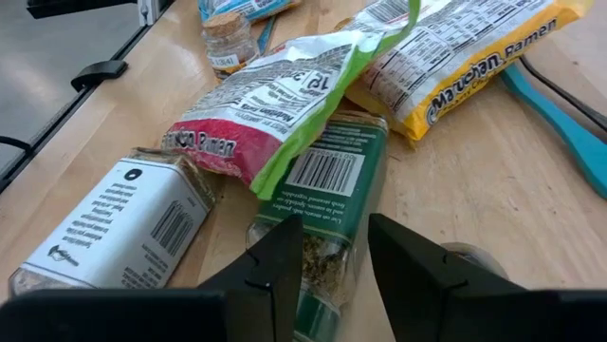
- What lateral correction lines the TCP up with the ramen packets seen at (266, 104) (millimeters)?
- 27 millimeters to the left to line up with the ramen packets seen at (266, 104).
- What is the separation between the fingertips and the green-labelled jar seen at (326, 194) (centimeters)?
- It measures 1.8 centimeters.
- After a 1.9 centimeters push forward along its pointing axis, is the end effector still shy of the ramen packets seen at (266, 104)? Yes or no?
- Yes
